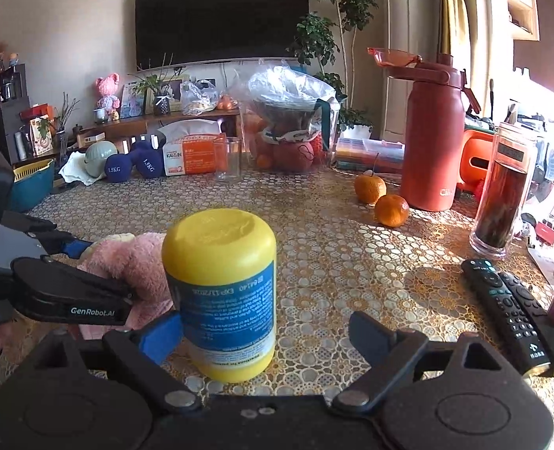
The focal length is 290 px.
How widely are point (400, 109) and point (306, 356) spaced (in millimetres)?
1708

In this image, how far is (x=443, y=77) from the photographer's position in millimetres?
338

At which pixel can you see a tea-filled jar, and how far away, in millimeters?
[506,197], 282 millimeters

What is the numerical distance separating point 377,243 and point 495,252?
172 millimetres

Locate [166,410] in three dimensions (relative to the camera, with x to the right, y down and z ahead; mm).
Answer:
(-23, 38, 48)

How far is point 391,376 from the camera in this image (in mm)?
62

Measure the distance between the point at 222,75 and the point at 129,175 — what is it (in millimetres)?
1571

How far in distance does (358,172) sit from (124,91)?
2.007m

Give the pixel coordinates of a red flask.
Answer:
(435,138)

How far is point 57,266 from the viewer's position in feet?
0.505

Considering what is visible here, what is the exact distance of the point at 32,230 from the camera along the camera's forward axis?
0.601 feet

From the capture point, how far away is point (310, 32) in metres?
1.428

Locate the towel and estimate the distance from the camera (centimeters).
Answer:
(136, 261), 18.8 centimeters

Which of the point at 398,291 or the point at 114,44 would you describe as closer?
the point at 398,291

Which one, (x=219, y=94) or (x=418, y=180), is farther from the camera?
(x=219, y=94)

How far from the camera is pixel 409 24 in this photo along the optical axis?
49.58 inches

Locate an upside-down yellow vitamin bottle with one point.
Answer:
(222, 292)

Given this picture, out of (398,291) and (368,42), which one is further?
(368,42)

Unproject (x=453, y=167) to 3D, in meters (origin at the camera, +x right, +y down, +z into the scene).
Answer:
(0.284, -0.097, 0.404)

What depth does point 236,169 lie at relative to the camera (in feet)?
1.722

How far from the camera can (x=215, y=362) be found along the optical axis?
15.8 cm
